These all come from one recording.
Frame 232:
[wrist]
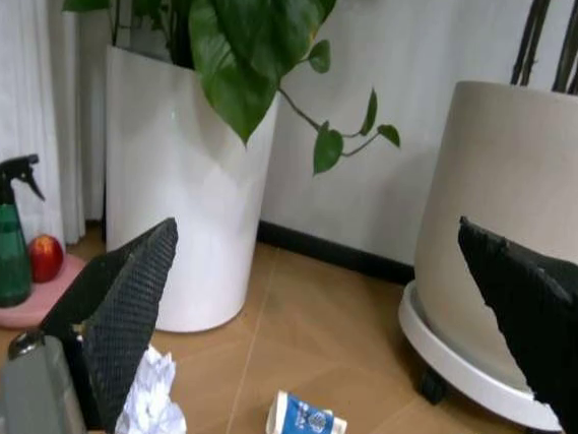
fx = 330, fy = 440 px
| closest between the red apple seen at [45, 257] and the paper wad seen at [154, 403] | the paper wad |
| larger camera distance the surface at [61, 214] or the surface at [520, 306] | the surface at [61, 214] |
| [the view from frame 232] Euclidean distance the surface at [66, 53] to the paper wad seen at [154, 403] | 25 in |
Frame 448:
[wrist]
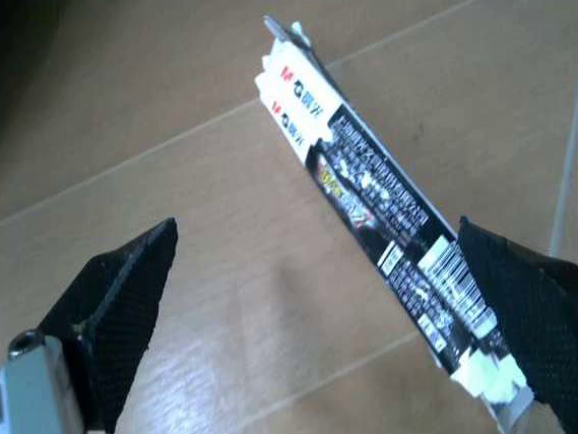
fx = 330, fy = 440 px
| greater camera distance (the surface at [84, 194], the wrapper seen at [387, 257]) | the surface at [84, 194] |
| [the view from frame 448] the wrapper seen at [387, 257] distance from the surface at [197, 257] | 4 in |
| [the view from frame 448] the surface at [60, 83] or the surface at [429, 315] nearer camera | the surface at [429, 315] |
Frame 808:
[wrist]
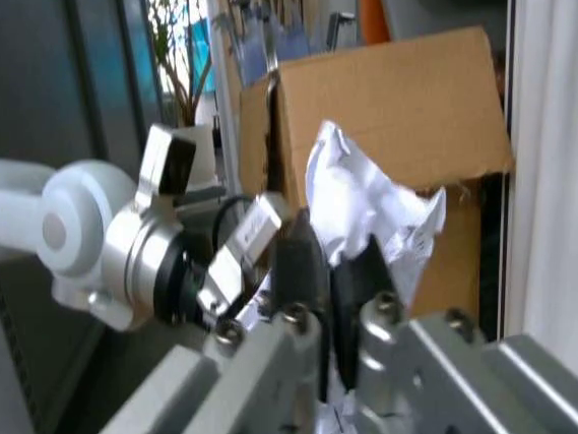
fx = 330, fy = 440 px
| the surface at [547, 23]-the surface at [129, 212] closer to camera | the surface at [129, 212] |
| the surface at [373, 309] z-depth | 4 in |
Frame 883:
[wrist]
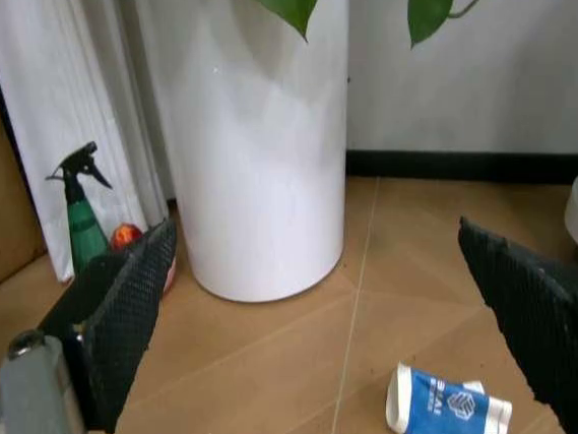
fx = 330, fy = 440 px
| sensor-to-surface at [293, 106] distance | 20 in |
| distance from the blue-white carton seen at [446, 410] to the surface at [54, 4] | 31 in |
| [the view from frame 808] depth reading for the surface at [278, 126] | 19 in |
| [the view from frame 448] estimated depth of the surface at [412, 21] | 9 in |
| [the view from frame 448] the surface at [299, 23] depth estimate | 8 in |
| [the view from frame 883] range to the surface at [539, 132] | 32 in |
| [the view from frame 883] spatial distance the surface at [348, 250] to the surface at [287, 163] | 10 in |
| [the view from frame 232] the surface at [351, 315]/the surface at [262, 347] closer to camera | the surface at [262, 347] |
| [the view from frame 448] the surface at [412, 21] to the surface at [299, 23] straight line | 3 in |
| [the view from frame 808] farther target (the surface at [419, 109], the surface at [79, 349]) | the surface at [79, 349] |
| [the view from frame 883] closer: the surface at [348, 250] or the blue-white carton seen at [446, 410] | the blue-white carton seen at [446, 410] |
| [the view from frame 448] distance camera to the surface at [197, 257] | 8 in |
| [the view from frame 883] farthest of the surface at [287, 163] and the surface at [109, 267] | the surface at [287, 163] |
